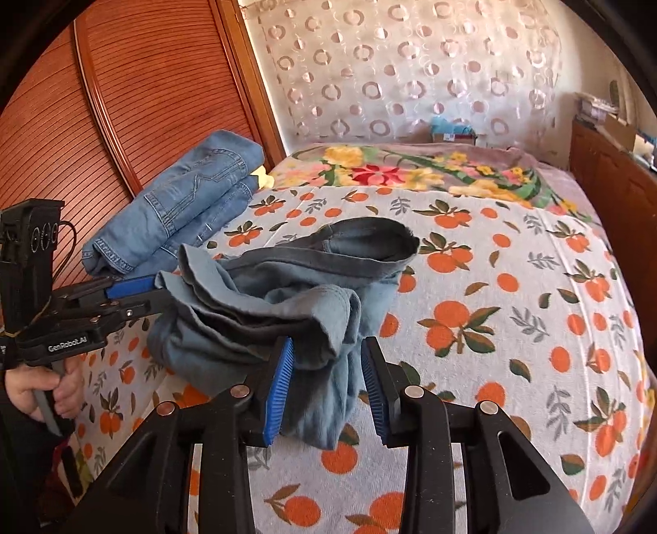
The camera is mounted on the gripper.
Give me the depth of point (532,255). Measure in mm. Roughly is fine. Reply in plain English. 192 millimetres, roughly.
How far away from the viewer does point (335,425) sit? Measure in mm. Roughly is fine. Reply in plain English. Depth: 135 millimetres.
Roughly how far is point (399,134) from point (335,425) in the actual scene? Measure in mm. Roughly is fine. Reply in plain English. About 1987 millimetres.
Depth to point (375,252), please. Measure in mm. Roughly is fine. Reply in plain English. 195 millimetres or so.
Estimate depth: point (399,134). Measure in mm. Roughly is fine. Reply in plain English. Close to 1643 millimetres.
Ranking point (133,210) and point (250,455) by distance from the camera, which comes out farther? Reply in plain English. It would be point (133,210).
